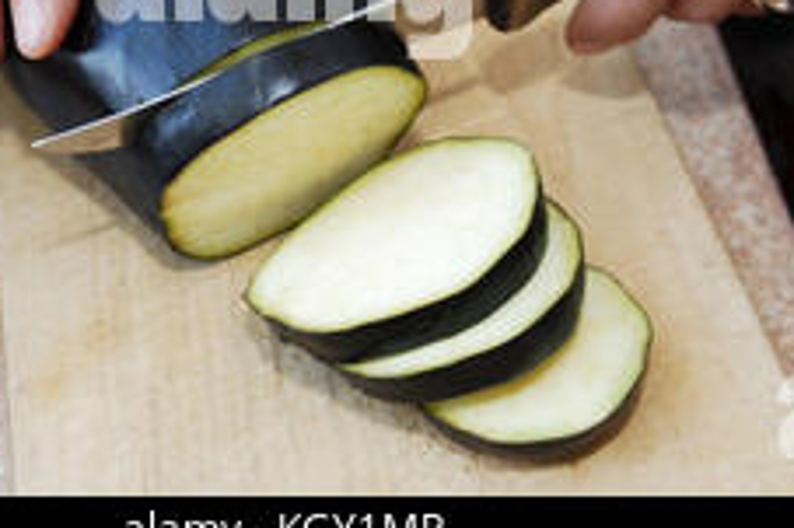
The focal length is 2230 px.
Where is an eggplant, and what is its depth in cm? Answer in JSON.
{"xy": [204, 33], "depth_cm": 55.1}
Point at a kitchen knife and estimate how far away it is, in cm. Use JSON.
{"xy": [424, 12], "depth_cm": 57.1}
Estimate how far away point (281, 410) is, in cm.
53.6
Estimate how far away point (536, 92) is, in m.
0.603
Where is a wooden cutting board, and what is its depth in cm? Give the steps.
Location: (281, 410)
Edges: (8, 354), (701, 215)
Apparent size = √((701 − 8)² + (354 − 215)²) = 707 px
True size ≈ 17.4 cm
Distance from the camera = focal length × true size ÷ apparent size = 2230 × 17.4 ÷ 707 = 54.9 cm
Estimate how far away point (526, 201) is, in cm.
52.8
